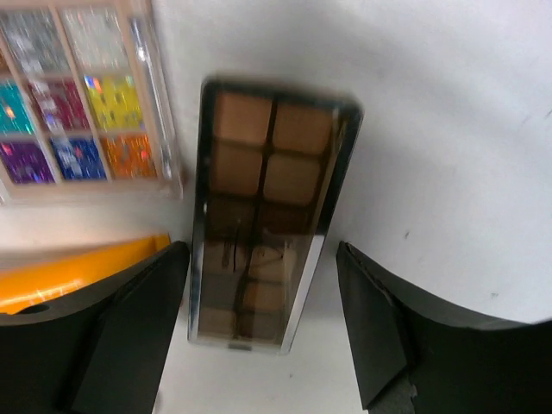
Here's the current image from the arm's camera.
- the brown rectangular palette located at (262, 225) width, estimated: 2.1 in
- the orange tube located at (68, 277) compared to the square multicolour palette located at (73, 103), nearer: the square multicolour palette
- camera depth of the brown rectangular palette located at (262, 225): 5.3 in
